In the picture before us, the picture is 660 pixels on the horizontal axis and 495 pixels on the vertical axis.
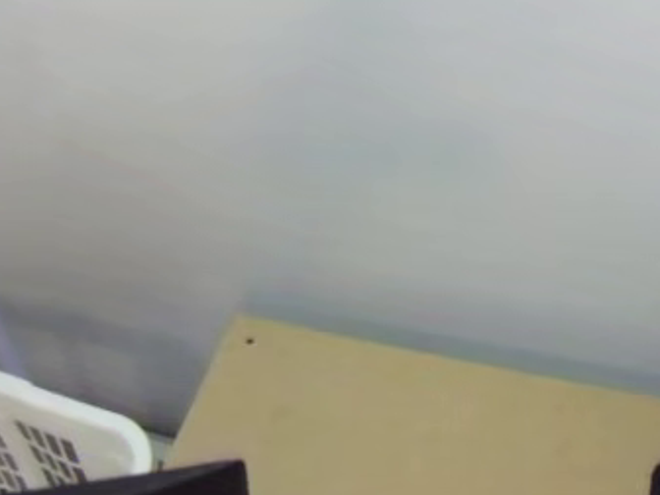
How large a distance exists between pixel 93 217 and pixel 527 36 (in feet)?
1.518

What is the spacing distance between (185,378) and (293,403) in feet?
0.992

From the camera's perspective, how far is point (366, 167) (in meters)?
0.544

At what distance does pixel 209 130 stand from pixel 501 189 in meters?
0.247

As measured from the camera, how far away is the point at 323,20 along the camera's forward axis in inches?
18.53

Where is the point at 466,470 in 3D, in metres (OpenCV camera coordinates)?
(0.104, 0.173, 0.499)

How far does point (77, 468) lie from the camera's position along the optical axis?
0.614 meters

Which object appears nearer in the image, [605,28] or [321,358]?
[605,28]

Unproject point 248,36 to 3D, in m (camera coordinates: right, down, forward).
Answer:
(-0.065, -0.160, 0.496)

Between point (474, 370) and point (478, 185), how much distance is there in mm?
164

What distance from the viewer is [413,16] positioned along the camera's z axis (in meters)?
0.450

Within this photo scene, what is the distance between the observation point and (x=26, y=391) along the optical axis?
58.2 centimetres

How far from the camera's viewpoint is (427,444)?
20.41 inches

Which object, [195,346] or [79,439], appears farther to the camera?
[195,346]

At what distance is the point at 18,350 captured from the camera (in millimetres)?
912

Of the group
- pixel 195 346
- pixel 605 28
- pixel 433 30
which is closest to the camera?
pixel 605 28

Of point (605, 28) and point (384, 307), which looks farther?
point (384, 307)

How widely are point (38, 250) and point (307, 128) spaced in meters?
0.394

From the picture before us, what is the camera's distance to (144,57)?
0.532m

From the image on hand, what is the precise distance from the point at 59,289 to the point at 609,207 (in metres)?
0.621

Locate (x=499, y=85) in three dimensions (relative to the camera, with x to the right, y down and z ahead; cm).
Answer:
(11.8, -11.7, 46.3)

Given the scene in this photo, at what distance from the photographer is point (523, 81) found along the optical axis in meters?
0.457

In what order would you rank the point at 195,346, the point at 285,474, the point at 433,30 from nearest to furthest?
1. the point at 433,30
2. the point at 285,474
3. the point at 195,346
